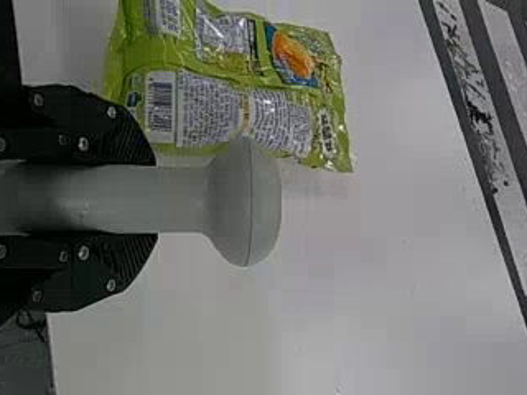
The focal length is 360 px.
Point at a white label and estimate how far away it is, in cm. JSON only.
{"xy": [160, 94], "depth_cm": 26.4}
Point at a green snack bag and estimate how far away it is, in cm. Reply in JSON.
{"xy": [216, 74], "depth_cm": 29.0}
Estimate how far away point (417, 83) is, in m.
0.551
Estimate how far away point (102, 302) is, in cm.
24.6
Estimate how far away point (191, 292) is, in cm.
28.1
